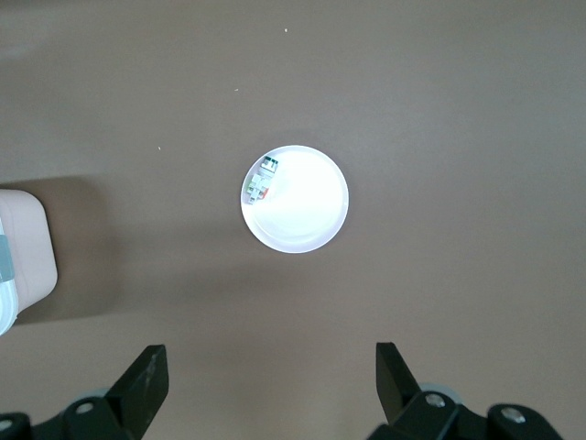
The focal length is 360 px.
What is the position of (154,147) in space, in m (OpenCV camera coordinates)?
(-0.245, -0.129, 0.614)

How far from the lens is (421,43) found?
0.590m

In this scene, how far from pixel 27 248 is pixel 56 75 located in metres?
0.297

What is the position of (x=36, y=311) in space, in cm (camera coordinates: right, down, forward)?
(-48.0, 16.6, 65.0)

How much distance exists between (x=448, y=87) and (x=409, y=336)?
44.6cm

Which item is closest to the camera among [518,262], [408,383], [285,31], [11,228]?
[408,383]

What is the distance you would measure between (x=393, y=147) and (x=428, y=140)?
61mm

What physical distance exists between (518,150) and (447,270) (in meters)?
0.242

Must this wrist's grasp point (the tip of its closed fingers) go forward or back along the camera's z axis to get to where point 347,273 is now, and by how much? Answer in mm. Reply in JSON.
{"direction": "forward", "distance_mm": 473}

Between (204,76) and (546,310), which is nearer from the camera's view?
(204,76)

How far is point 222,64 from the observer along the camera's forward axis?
59.7 centimetres

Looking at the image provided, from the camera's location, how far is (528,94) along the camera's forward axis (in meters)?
0.598

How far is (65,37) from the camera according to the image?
594 mm

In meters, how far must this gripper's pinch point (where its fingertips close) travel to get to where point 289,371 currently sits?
0.543

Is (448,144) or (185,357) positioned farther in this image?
(185,357)

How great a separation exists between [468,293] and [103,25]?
78.9 centimetres

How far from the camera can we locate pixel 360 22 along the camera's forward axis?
587 millimetres

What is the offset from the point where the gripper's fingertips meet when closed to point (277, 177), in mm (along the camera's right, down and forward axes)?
(-19, -136, 451)

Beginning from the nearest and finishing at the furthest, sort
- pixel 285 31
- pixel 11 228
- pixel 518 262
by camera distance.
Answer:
pixel 11 228 → pixel 285 31 → pixel 518 262

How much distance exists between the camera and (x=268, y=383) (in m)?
0.663

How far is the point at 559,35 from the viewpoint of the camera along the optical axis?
23.10 inches

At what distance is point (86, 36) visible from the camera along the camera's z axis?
594 mm

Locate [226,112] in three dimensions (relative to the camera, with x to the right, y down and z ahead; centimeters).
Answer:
(-11.8, -18.7, 60.7)

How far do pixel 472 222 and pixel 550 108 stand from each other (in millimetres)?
231

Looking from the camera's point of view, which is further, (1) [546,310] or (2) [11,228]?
(1) [546,310]

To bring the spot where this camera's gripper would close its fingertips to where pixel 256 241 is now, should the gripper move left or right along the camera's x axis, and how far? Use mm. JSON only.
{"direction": "left", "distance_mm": 58}

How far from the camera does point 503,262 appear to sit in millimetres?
632
